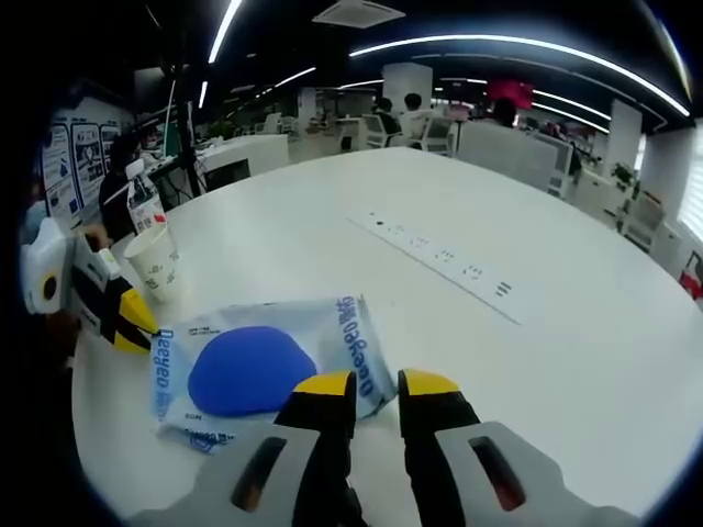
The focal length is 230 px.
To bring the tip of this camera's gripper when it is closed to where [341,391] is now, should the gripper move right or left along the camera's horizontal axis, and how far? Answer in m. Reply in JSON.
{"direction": "left", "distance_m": 0.026}

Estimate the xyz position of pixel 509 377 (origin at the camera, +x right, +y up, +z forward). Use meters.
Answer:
(0.112, -0.093, 0.158)

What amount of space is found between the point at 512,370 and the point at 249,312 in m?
0.24

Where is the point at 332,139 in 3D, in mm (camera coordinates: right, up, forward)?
(-940, 2688, 4338)

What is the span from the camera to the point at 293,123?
4347mm

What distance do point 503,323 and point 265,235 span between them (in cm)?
33.8

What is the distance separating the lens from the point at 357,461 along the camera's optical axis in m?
0.11

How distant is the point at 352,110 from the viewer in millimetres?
4251

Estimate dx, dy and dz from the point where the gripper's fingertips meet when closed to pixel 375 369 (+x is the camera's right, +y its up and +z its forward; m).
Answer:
(-0.012, -0.008, 0.008)

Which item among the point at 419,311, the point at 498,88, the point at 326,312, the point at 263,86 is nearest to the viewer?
the point at 326,312

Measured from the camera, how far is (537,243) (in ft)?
1.07

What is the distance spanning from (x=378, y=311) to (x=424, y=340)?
0.05 m

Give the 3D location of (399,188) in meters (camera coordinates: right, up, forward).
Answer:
(0.048, 0.170, 0.481)

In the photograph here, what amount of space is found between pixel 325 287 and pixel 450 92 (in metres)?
3.95

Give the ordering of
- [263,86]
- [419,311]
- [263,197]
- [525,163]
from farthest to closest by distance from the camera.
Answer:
[263,86]
[525,163]
[263,197]
[419,311]

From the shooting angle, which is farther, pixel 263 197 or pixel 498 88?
pixel 498 88

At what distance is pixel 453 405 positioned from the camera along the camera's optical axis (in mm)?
75

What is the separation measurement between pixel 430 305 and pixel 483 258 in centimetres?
12.0

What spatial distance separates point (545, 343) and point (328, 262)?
258 millimetres

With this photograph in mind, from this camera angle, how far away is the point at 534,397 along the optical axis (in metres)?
0.14

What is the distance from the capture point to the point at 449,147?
2.70 meters

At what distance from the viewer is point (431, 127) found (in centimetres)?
237.8

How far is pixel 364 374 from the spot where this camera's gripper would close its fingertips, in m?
0.02

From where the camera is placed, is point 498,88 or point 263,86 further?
point 263,86

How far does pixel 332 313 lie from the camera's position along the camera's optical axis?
0.590 feet

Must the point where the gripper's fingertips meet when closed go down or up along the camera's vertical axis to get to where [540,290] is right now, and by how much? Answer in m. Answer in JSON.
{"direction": "up", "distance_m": 0.026}

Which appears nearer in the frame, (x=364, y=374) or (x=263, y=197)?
(x=364, y=374)
